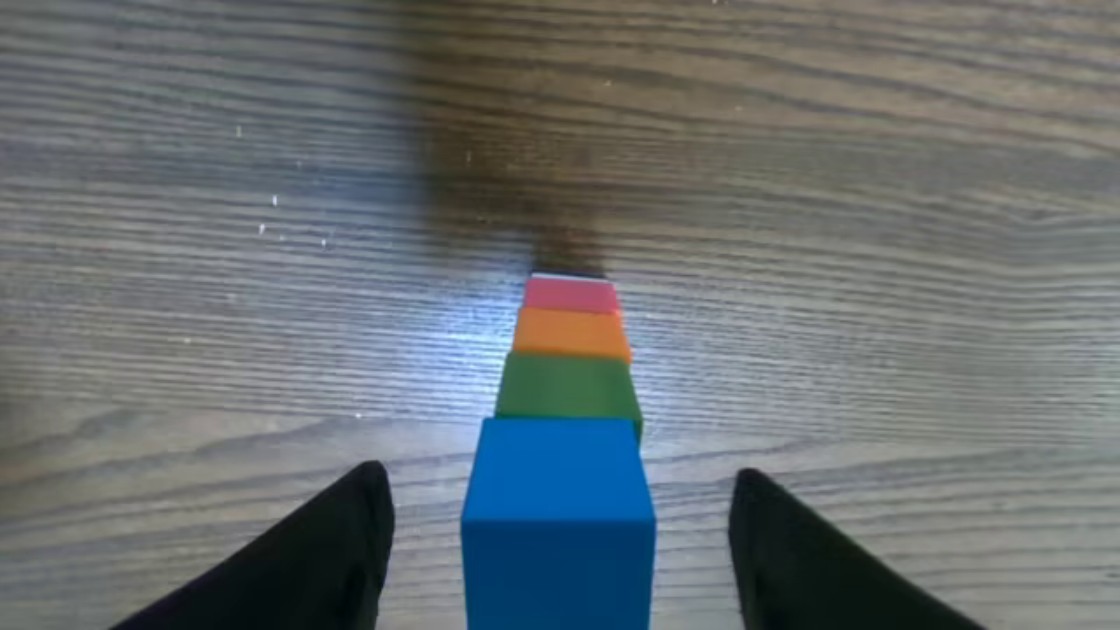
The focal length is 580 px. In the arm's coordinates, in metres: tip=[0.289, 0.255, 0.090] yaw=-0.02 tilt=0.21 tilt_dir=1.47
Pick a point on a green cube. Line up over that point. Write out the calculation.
Green cube: pixel (567, 385)
Going straight down, the gripper lands at: (559, 496)
Offset right in the picture ≈ 0.002 m
Offset up in the picture ≈ 0.015 m
Picture right, in the arm's axes = (cos(yaw), sin(yaw)) = (cos(-0.02), sin(-0.02)) = (1.000, -0.020)
Picture up, in the arm's axes = (-sin(yaw), cos(yaw)) = (0.020, 1.000)
Move = offset right × picture right + offset up × picture up = 0.002 × (1.000, -0.020) + 0.015 × (0.020, 1.000) = (0.002, 0.015) m
Target = tip + move = (0.289, 0.255) + (0.002, 0.015) = (0.291, 0.270) m
Distance to move = √(0.002² + 0.015²) = 0.015 m
Lined up before moving (within 0.02 m)? 0.015 < 0.02, so yes
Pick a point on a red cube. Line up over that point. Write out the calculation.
Red cube: pixel (573, 293)
Going straight down, the gripper lands at: (559, 496)
Offset right in the picture ≈ 0.004 m
Offset up in the picture ≈ 0.020 m
Picture right, in the arm's axes = (cos(yaw), sin(yaw)) = (cos(-0.02), sin(-0.02)) = (1.000, -0.020)
Picture up, in the arm's axes = (-sin(yaw), cos(yaw)) = (0.020, 1.000)
Move = offset right × picture right + offset up × picture up = 0.004 × (1.000, -0.020) + 0.020 × (0.020, 1.000) = (0.004, 0.020) m
Target = tip + move = (0.289, 0.255) + (0.004, 0.020) = (0.293, 0.275) m
Distance to move = √(0.004² + 0.020²) = 0.02040 m
Lined up before moving (within 0.02 m)? 0.02040 ≥ 0.02, so no
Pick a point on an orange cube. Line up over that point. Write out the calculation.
Orange cube: pixel (573, 329)
Going straight down, the gripper lands at: (559, 496)
Offset right in the picture ≈ 0.004 m
Offset up in the picture ≈ 0.018 m
Picture right, in the arm's axes = (cos(yaw), sin(yaw)) = (cos(-0.02), sin(-0.02)) = (1.000, -0.020)
Picture up, in the arm's axes = (-sin(yaw), cos(yaw)) = (0.020, 1.000)
Move = offset right × picture right + offset up × picture up = 0.004 × (1.000, -0.020) + 0.018 × (0.020, 1.000) = (0.004, 0.018) m
Target = tip + move = (0.289, 0.255) + (0.004, 0.018) = (0.293, 0.273) m
Distance to move = √(0.004² + 0.018²) = 0.018 m
Lined up before moving (within 0.02 m)? 0.018 < 0.02, so yes
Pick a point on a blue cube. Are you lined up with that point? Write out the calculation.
Blue cube: pixel (559, 536)
Going straight down, the gripper lands at: (559, 496)
Offset right in the picture ≈ 0.000 m
Offset up in the picture ≈ 0.009 m (measured parallel to the ground, though from here the point appears below the landing spot)
Picture right, in the arm's axes = (cos(yaw), sin(yaw)) = (cos(-0.02), sin(-0.02)) = (1.000, -0.020)
Picture up, in the arm's axes = (-sin(yaw), cos(yaw)) = (0.020, 1.000)
Move = offset right × picture right + offset up × picture up = 0.000 × (1.000, -0.020) + 0.009 × (0.020, 1.000) = (0.000, 0.009) m
Target = tip + move = (0.289, 0.255) + (0.000, 0.009) = (0.289, 0.264) m
Distance to move = √(0.000² + 0.009²) = 0.009 m
Lined up (within 0.02 m)? 0.009 < 0.02, so yes
